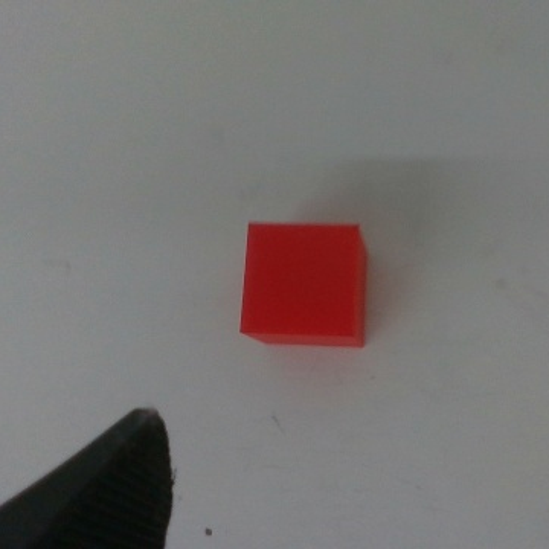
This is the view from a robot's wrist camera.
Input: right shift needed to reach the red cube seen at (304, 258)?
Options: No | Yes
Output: No
